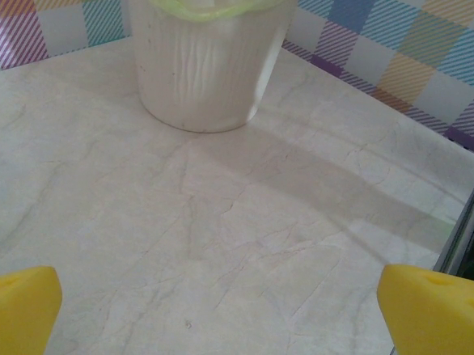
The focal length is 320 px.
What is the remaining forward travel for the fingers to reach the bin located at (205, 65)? That'd be 36.1 cm.
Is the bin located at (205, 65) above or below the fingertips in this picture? In the picture, the bin located at (205, 65) is above the fingertips.
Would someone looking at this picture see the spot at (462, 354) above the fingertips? No.
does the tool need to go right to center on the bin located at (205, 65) no
